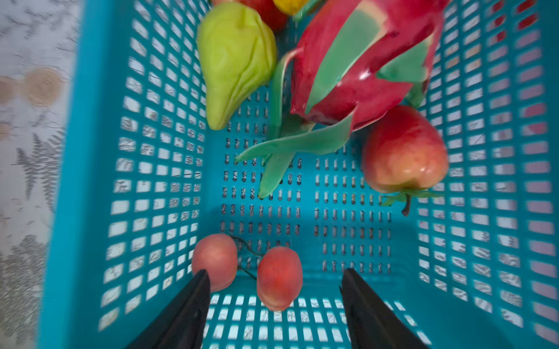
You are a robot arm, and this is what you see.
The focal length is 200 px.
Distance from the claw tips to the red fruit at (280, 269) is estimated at 58 millimeters.
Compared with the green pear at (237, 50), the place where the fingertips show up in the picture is lower.
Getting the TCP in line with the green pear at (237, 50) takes 25 millimeters to the left and 96 millimeters up.
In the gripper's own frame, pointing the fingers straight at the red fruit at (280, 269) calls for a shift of 5 millimeters to the right and 43 millimeters down.
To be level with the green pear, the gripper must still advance 97 millimeters.
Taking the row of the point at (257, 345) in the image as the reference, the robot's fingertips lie above it.
